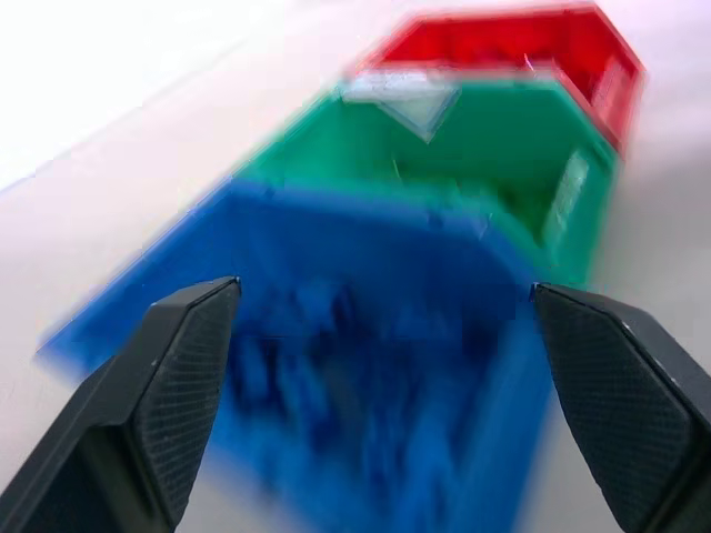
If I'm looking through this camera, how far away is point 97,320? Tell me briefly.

Close to 17.6 centimeters.

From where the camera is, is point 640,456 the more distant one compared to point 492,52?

Nope

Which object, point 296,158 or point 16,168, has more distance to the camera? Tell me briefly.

I'd go with point 16,168.

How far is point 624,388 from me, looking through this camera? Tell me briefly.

Looks like 6.8 centimeters.

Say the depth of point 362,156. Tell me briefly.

Around 28.9 centimeters.

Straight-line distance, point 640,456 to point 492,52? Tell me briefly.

~35.7 centimeters

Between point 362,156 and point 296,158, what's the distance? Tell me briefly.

I get 5.3 centimeters.

